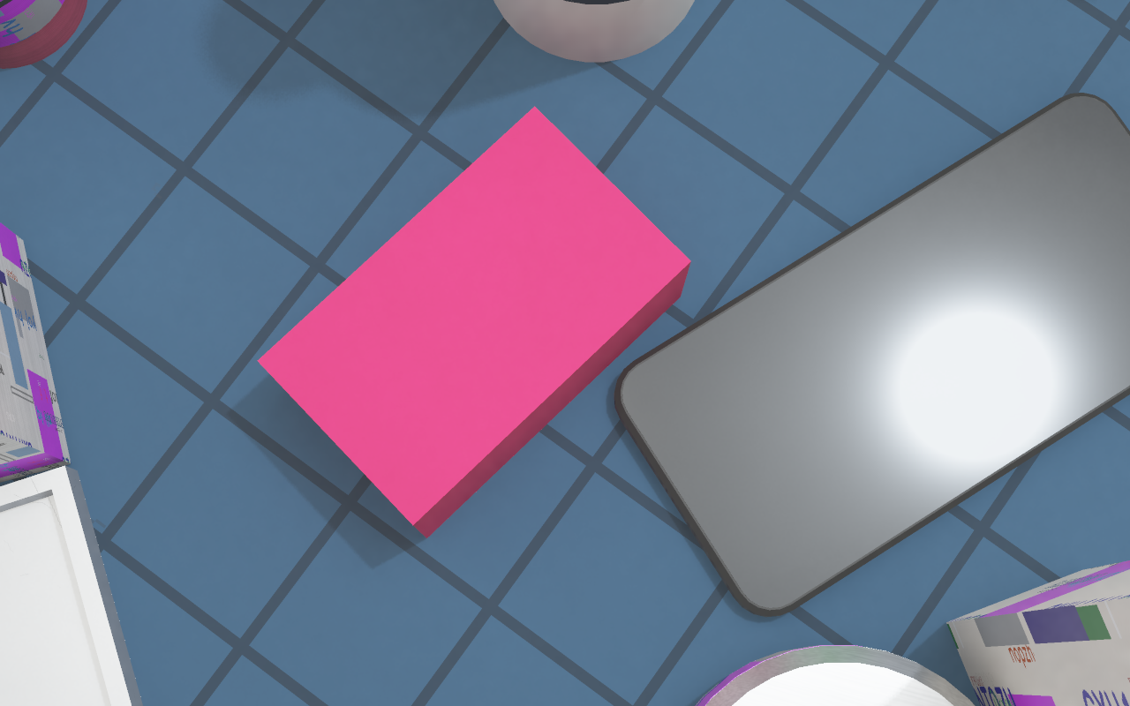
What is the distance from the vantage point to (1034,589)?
0.423 meters

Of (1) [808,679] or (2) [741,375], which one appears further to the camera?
(2) [741,375]

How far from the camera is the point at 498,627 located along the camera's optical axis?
425 mm

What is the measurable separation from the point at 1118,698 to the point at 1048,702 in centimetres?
4.9

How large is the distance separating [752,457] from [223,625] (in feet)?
0.462

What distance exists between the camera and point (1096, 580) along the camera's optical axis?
364mm

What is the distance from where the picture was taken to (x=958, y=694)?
0.390 m

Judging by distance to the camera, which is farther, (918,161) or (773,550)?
(918,161)

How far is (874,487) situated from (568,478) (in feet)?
0.255

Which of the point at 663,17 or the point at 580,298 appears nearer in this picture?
the point at 580,298

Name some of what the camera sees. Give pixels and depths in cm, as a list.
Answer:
- phone (898, 361): 42.9 cm

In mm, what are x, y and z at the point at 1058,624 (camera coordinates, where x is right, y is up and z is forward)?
(97, -54, 331)

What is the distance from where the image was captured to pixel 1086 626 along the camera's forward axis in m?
0.314

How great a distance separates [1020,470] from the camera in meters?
0.432

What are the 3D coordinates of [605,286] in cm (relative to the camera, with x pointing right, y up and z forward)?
(1.0, 1.6, 40.1)

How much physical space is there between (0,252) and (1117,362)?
0.932ft

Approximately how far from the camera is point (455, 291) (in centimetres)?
40.1

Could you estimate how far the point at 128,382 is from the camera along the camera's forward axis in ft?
1.433
